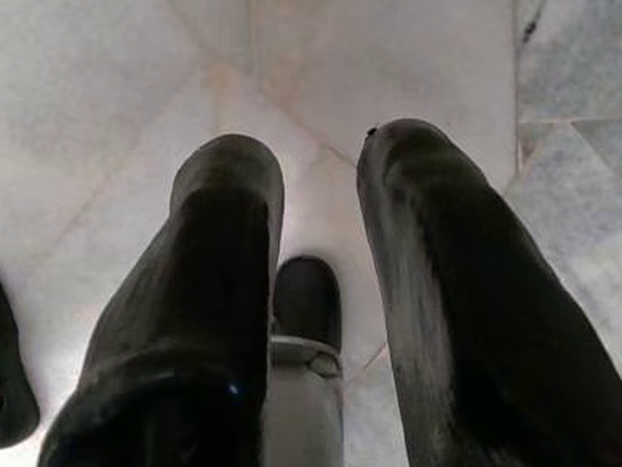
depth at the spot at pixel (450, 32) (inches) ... 24.6
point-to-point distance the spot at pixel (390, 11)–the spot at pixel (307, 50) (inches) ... 3.4
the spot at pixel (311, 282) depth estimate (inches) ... 24.7
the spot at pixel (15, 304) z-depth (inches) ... 25.3
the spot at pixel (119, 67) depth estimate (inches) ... 24.7
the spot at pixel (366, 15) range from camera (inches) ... 24.6
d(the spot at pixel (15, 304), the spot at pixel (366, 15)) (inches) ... 17.5
